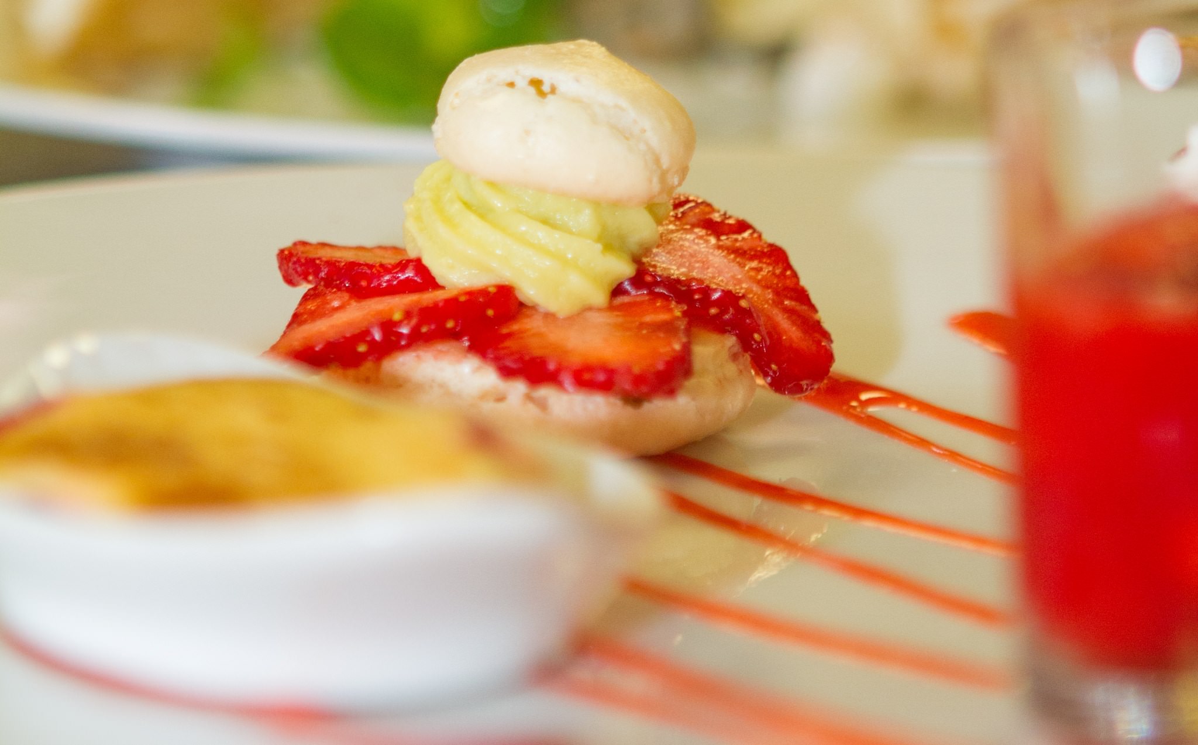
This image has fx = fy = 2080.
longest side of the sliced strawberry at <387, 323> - 0.035m.
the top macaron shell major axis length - 0.036m.
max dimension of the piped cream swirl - 0.033m.
